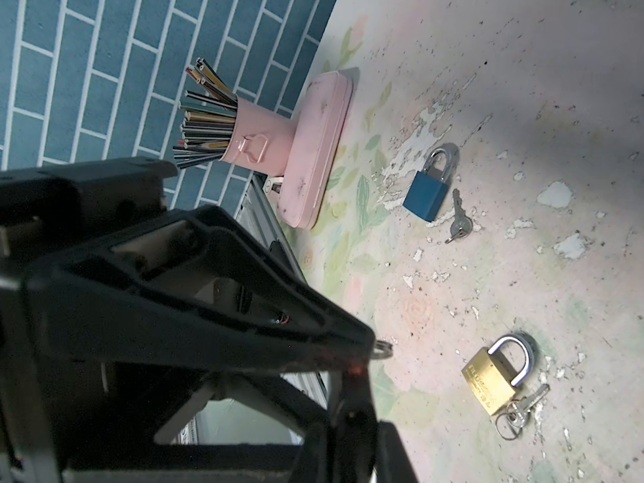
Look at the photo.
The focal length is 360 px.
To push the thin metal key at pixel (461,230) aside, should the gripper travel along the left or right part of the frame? right
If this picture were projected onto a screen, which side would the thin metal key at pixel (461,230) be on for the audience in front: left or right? right
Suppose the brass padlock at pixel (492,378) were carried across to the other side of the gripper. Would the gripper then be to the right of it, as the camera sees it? yes
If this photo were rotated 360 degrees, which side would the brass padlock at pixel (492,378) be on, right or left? right
